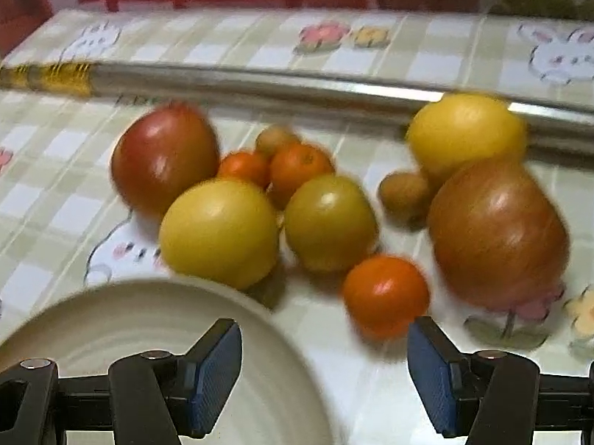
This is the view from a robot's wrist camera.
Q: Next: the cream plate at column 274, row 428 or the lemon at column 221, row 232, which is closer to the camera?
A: The cream plate
